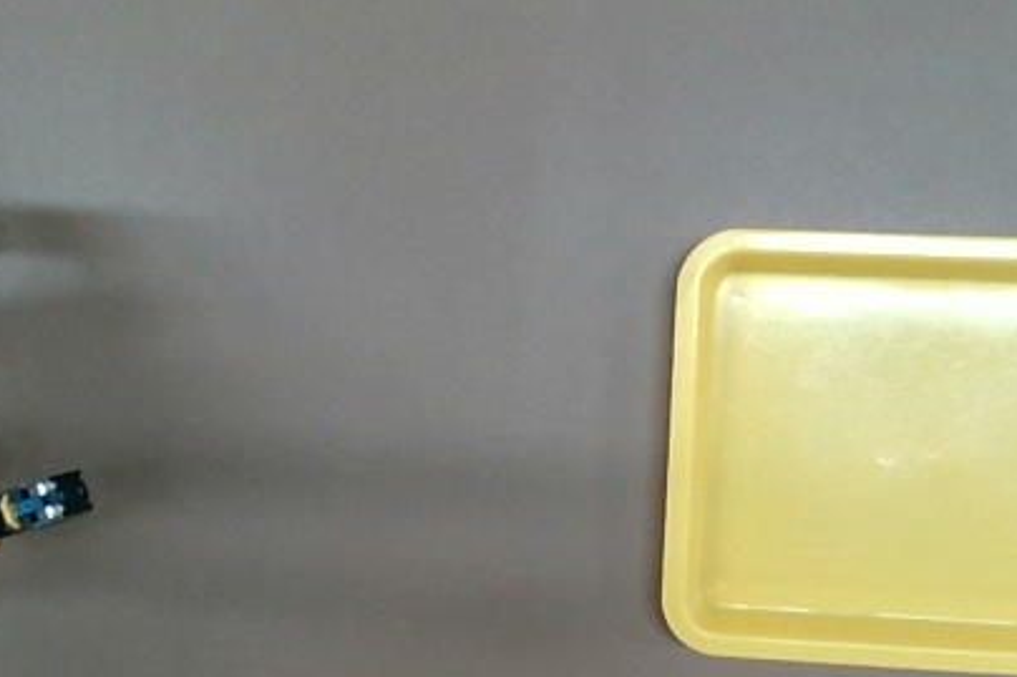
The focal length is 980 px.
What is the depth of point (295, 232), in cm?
63.3
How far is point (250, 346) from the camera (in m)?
0.648
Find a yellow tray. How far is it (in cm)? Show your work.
Location: (952, 451)
Edge pixels: (946, 669), (968, 239)
Span in the image = √((968 − 946)² + (669 − 239)²) = 431 px
Actual span ≈ 26.4 cm
Depth = focal length × actual span / span in the image = 980 × 26.4 / 431 = 60.0 cm
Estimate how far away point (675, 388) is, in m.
0.605
